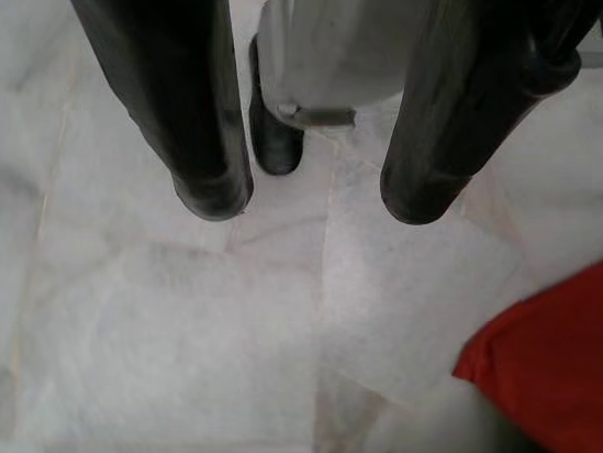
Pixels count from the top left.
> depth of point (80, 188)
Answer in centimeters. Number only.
59.2
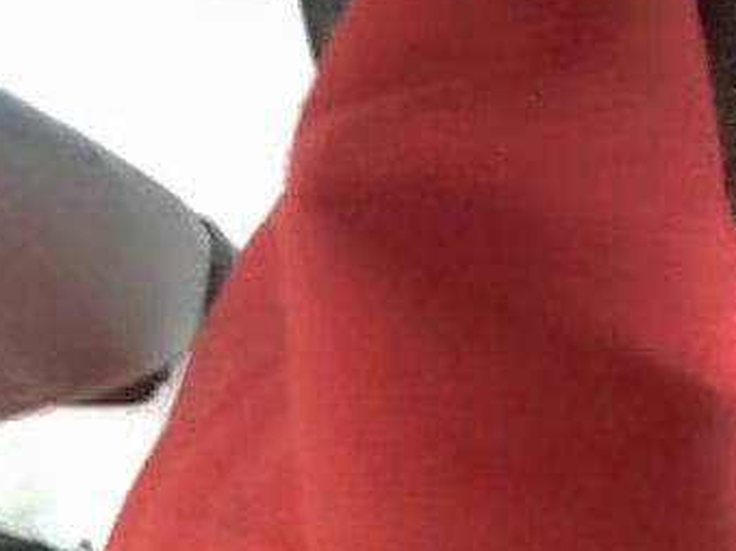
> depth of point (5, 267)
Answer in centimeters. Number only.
17.7
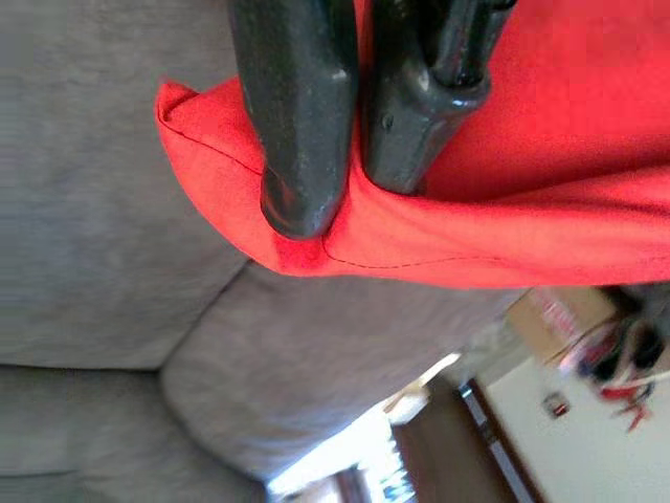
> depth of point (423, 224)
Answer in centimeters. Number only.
7.3
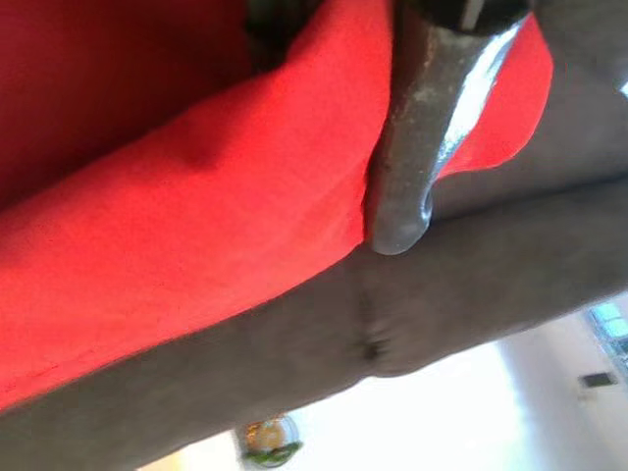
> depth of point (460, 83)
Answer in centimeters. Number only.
5.3
